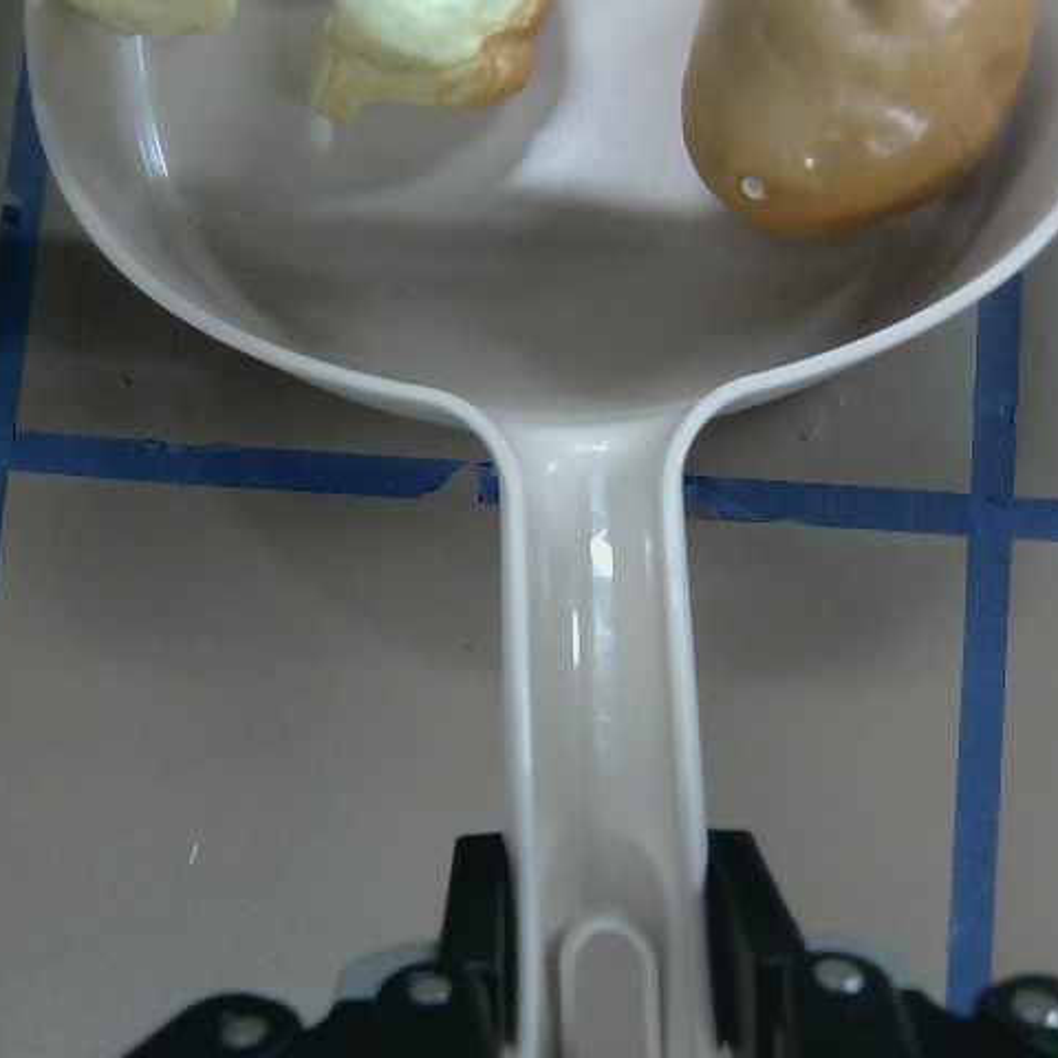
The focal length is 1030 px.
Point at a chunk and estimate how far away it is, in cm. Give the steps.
Pixel: (426, 42)
Edge pixels: (318, 60), (534, 60)
Size in the image = 534 - 318 = 216 px
Real size ~ 4.8 cm
Distance = focal length * real size / size in the image = 1030 * 4.8 / 216 = 22.9 cm
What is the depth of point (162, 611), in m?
0.24
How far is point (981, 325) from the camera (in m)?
0.24
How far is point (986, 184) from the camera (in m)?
0.21
